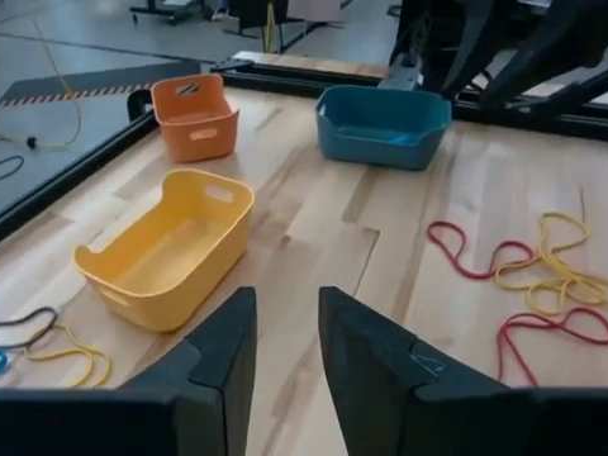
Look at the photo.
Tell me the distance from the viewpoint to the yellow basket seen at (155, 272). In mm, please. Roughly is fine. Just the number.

383

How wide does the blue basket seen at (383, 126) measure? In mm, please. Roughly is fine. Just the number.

142

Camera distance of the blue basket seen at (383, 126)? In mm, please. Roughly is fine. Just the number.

552

